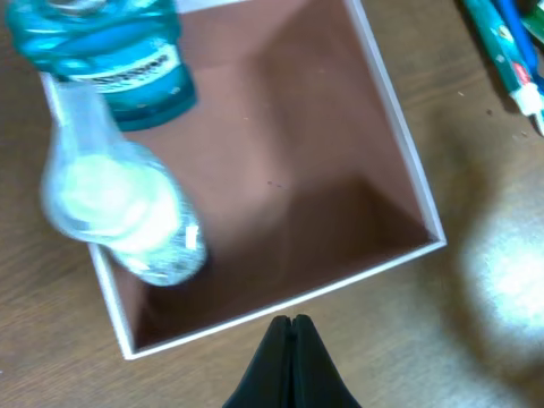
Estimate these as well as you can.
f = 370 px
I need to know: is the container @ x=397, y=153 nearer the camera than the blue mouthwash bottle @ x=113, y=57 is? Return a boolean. false
